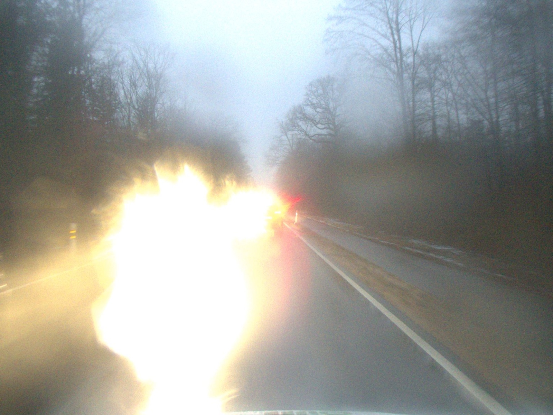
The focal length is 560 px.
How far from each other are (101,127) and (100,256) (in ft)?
69.2

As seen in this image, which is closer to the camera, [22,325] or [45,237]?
[22,325]

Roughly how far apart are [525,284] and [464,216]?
15.4 m

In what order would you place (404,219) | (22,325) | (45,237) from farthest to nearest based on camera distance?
(404,219) → (45,237) → (22,325)

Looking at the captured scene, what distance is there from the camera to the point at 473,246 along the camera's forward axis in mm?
22601

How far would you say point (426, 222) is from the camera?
3071cm

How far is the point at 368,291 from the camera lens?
10119mm

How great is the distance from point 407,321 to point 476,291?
13.1ft

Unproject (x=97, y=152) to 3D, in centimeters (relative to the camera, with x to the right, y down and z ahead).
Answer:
(-1187, -345, 3706)

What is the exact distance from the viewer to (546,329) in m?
7.61

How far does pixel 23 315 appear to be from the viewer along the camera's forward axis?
256 inches

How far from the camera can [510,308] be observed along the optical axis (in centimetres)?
891

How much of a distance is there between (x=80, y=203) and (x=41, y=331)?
31.6 meters

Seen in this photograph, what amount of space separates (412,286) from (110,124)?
30551mm

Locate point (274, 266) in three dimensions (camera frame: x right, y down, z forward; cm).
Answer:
(-12, 289, 2857)

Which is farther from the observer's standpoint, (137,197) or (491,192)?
(137,197)

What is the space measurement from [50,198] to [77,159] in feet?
10.4

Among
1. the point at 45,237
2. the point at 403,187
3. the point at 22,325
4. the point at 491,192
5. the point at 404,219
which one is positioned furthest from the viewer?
the point at 403,187

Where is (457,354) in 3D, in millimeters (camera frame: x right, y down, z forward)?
(2054, 1584, 6328)

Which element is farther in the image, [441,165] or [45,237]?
[441,165]

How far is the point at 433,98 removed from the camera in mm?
39065

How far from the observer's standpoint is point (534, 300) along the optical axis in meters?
9.94

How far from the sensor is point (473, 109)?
24335 mm
